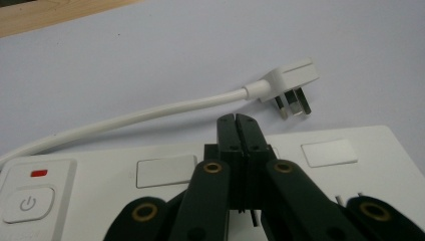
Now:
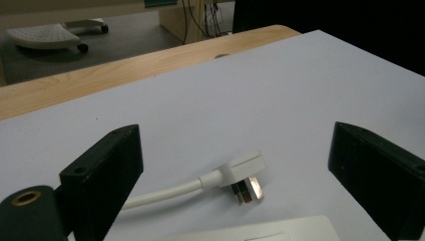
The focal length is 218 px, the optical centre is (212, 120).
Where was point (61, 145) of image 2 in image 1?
[85, 60]
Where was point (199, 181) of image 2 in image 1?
[245, 89]
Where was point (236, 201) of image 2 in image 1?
[279, 116]
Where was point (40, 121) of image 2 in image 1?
[58, 36]
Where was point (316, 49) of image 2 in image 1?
out of view
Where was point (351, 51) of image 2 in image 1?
out of view
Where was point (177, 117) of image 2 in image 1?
[208, 35]
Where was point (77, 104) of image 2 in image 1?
[95, 20]
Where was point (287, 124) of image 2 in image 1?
[330, 43]
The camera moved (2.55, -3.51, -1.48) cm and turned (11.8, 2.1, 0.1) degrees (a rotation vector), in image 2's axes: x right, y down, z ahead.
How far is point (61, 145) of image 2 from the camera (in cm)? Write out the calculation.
Match in image 1: (85, 60)
Lens distortion: small
Corrected for the turn = (85, 60) rotated by (-11.8, -2.1, -0.1) degrees = (79, 106)
Shift in y = 106 − 145 = -39 px
Pixels from centre = 106 − 120 = -14 px
Depth = (focal length × move down − pixels from centre × move ahead) ÷ shift = (218 × (-3.51) − (-14) × (-1.48)) ÷ (-39) = (-765.18 − 20.72) ÷ (-39) = -785.9 ÷ (-39) = 20.2 cm
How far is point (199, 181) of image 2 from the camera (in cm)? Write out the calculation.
Match in image 1: (245, 89)
Lens distortion: small
Corrected for the turn = (245, 89) rotated by (-11.8, -2.1, -0.1) degrees = (237, 134)
Shift in y = 134 − 181 = -47 px
Pixels from centre = 134 − 120 = 14 px
Depth = (focal length × move down − pixels from centre × move ahead) ÷ shift = (218 × (-3.51) − 14 × (-1.48)) ÷ (-47) = (-765.18 − (-20.72)) ÷ (-47) = -744.46 ÷ (-47) = 15.8 cm
